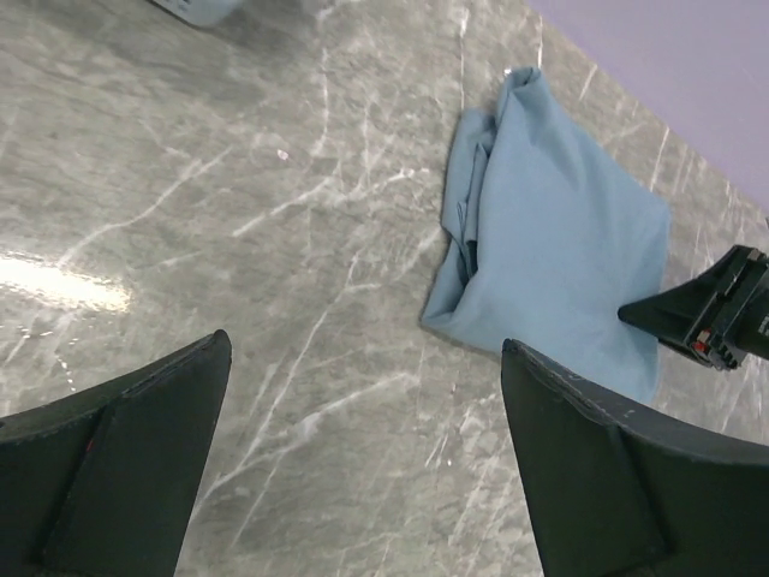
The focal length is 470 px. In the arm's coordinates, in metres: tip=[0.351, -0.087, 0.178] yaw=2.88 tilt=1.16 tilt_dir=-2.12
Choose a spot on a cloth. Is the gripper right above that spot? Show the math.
Cloth: at (559, 243)
Going straight down, the gripper lands at: (229, 362)
Gap right in the image ≈ 0.279 m
Gap up in the image ≈ 0.114 m
Image right, in the arm's axes = (cos(yaw), sin(yaw)) = (cos(2.88), sin(2.88)) = (-0.966, 0.259)
Image up, in the arm's axes = (-sin(yaw), cos(yaw)) = (-0.259, -0.966)
Move = gap right × image right + gap up × image up = 0.279 × (-0.966, 0.259) + 0.114 × (-0.259, -0.966) = (-0.299, -0.038) m
Goal = tip + move = (0.351, -0.087) + (-0.299, -0.038) = (0.052, -0.125) m
Length of the move = √((-0.299)² + (-0.038)²) = 0.301 m
Lined up (within 0.02 m)? 0.301 ≥ 0.02, so no
